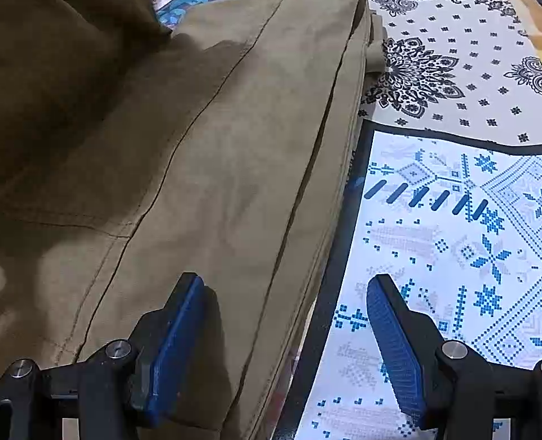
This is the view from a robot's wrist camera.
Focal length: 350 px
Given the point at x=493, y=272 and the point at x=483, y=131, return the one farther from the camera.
The point at x=483, y=131.
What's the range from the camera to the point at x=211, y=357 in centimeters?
10.9 cm.
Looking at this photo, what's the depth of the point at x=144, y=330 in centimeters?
8.5 cm.
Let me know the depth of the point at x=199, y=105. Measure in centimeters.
17.0 cm.
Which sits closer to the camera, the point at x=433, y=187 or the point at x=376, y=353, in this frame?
The point at x=376, y=353.
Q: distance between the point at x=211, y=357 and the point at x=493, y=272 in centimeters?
11.9 cm.
